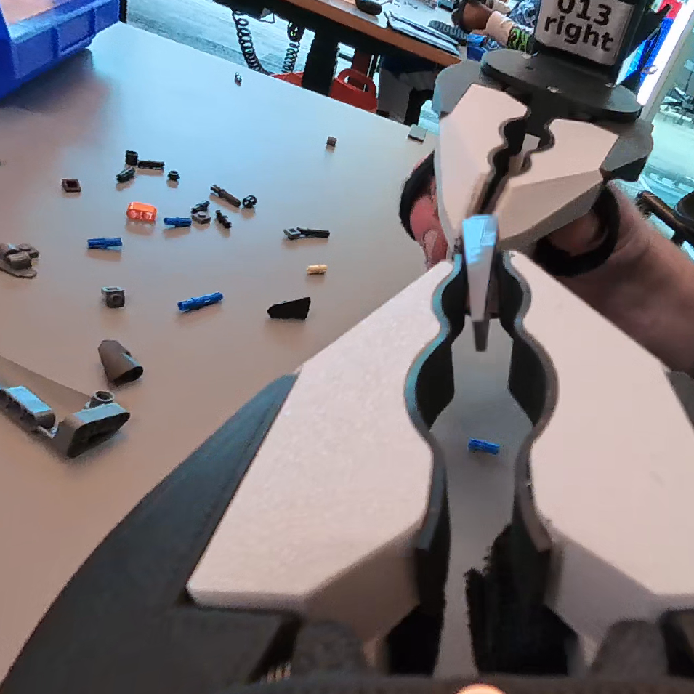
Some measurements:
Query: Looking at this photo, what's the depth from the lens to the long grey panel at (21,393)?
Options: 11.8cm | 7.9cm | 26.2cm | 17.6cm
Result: 26.2cm
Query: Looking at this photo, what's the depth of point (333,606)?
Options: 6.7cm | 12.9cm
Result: 6.7cm
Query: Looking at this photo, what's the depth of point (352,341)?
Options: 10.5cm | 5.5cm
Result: 10.5cm
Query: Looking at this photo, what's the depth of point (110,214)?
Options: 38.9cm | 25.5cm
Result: 38.9cm
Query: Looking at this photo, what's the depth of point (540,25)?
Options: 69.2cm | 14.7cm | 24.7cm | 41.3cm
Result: 24.7cm
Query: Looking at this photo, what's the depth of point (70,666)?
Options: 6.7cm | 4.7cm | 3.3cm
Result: 6.7cm
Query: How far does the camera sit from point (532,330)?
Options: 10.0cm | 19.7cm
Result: 10.0cm
